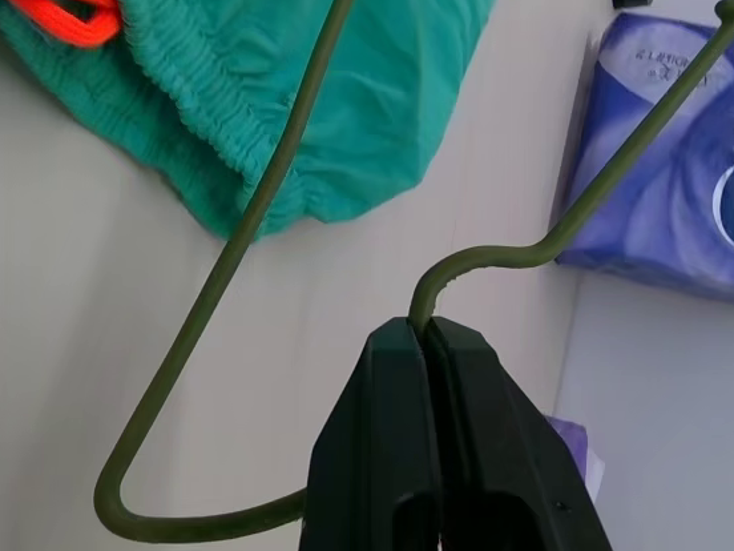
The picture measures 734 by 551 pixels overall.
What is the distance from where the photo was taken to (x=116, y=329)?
14.2 centimetres

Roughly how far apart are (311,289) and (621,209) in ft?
1.19

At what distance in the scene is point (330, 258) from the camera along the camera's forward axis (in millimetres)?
223

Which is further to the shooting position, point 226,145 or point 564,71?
point 564,71

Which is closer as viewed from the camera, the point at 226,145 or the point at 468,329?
the point at 468,329

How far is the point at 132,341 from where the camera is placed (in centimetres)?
14.7

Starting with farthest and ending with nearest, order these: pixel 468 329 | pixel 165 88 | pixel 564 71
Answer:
pixel 564 71
pixel 165 88
pixel 468 329

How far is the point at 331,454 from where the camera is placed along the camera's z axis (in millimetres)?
66

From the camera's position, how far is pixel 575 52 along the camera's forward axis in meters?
0.49

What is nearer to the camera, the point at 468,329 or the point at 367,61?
the point at 468,329

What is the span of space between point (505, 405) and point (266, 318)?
136 millimetres

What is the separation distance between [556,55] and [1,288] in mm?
452

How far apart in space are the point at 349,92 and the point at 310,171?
3.2 cm

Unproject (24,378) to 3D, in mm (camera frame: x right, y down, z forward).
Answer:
(-83, 25, 124)

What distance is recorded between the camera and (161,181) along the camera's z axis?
0.14m

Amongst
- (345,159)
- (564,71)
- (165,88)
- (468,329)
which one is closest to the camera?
(468,329)

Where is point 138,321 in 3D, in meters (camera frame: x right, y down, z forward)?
(-0.065, 0.013, 0.147)

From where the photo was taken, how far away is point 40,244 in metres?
0.12

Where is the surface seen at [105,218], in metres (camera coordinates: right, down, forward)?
(-0.067, -0.015, 0.134)

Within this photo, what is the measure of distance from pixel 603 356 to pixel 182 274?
0.60 meters

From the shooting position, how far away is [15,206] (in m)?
0.12

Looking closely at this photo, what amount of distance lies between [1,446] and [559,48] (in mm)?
475

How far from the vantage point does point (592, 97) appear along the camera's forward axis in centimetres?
49.9
